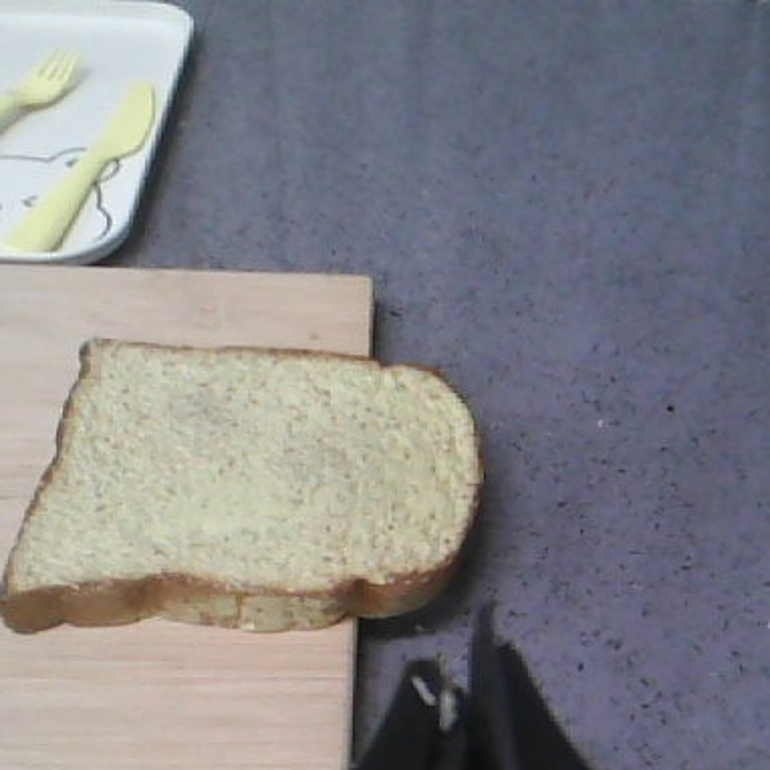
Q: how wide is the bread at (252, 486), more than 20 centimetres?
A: Nope
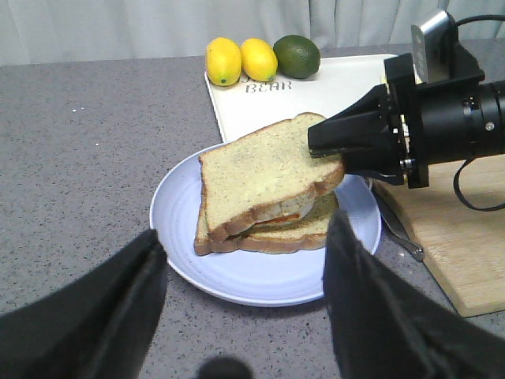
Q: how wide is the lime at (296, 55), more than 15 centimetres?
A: Nope
